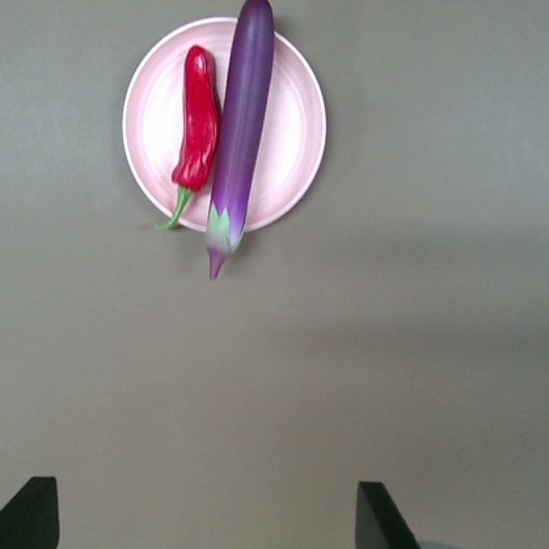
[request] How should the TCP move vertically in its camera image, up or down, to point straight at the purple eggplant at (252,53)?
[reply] Camera frame says up.
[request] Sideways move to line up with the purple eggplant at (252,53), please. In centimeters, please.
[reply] I'd say 2.0 centimetres to the right.
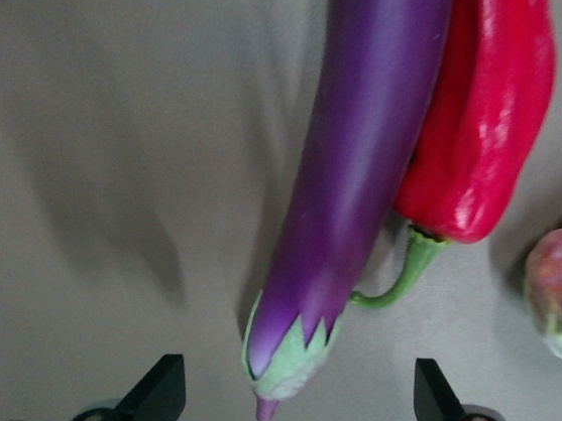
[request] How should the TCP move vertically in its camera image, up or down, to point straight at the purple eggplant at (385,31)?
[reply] Camera frame says up.
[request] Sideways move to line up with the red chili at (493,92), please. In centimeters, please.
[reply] I'd say 6.2 centimetres to the right.
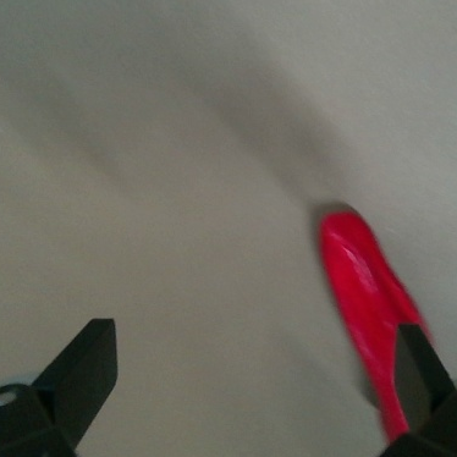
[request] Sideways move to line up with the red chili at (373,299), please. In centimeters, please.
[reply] I'd say 5.6 centimetres to the right.
